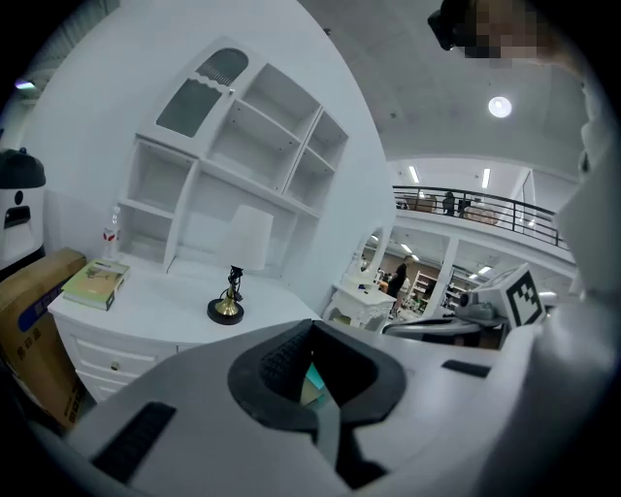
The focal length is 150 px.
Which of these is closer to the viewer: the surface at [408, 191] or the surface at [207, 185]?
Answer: surface at [207, 185]
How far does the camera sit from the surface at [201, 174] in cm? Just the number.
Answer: 65.0
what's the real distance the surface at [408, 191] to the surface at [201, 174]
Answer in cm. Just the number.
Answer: 546.4
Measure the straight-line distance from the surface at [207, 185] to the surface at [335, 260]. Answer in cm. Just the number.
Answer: 125.2
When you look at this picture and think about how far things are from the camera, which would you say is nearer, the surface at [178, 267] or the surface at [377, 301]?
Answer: surface at [178, 267]
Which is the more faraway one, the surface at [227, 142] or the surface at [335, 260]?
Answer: surface at [335, 260]
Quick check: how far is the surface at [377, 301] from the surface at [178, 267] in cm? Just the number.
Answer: 173.6
